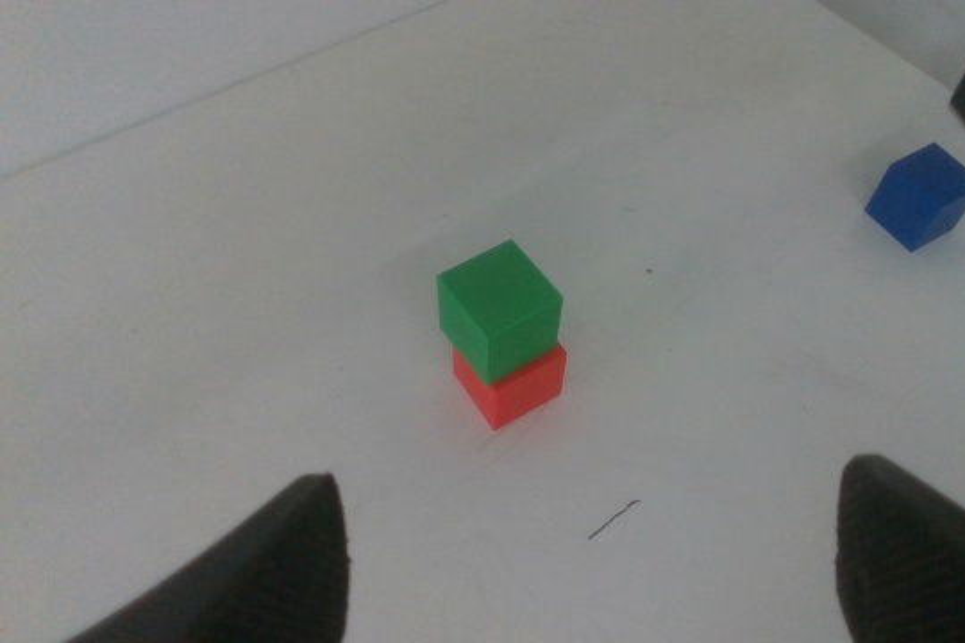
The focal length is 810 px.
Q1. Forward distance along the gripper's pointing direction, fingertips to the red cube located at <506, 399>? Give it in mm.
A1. 340 mm

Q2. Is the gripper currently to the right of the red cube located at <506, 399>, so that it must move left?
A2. Yes

